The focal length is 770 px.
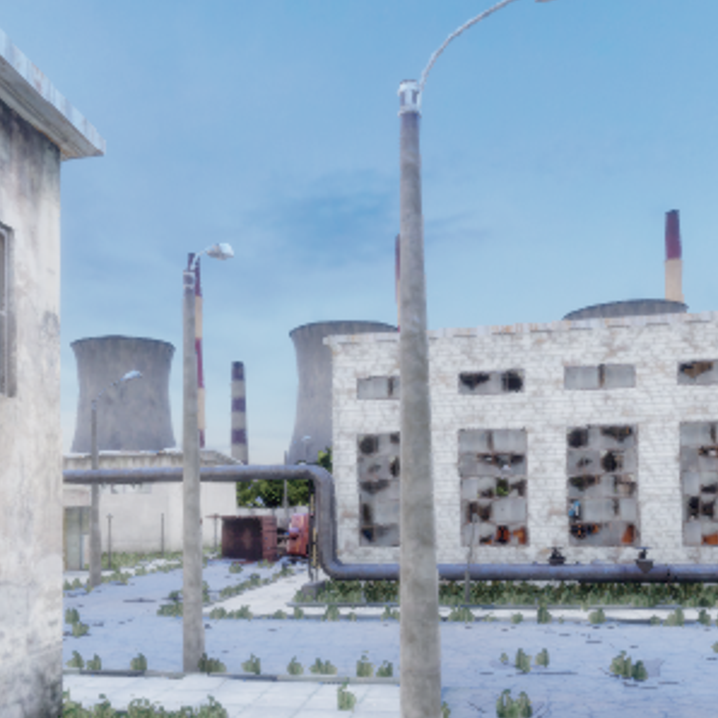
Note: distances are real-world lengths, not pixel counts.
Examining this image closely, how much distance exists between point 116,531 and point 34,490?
49215 millimetres

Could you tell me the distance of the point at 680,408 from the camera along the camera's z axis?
3264cm

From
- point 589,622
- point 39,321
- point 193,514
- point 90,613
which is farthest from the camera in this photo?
point 90,613

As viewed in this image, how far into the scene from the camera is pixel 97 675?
15.8 m

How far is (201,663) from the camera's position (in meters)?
15.8

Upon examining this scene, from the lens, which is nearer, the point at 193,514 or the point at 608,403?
the point at 193,514

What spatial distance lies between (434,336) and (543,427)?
20.2 ft

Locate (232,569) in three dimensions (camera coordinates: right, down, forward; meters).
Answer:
(-7.00, 11.73, 40.83)

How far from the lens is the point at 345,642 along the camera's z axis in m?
19.7

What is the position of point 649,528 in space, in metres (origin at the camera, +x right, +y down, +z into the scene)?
(12.03, 7.23, 31.87)

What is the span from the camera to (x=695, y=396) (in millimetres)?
32652

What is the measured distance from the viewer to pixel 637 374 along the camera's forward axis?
1307 inches

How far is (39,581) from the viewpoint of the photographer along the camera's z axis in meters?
11.8

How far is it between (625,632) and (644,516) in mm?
12064

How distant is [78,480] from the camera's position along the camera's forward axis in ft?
104

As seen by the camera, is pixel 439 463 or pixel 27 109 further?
pixel 439 463

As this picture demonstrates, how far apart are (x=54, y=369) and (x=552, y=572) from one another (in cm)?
2091

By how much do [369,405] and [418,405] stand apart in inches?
995

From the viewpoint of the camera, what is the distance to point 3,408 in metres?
11.4

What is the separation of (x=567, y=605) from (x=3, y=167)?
2164cm

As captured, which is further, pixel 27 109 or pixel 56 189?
pixel 56 189

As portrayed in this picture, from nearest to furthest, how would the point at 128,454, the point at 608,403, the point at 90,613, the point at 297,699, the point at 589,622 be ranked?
the point at 297,699 → the point at 589,622 → the point at 90,613 → the point at 608,403 → the point at 128,454

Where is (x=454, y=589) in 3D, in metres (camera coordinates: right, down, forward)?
(3.84, 9.46, 30.40)
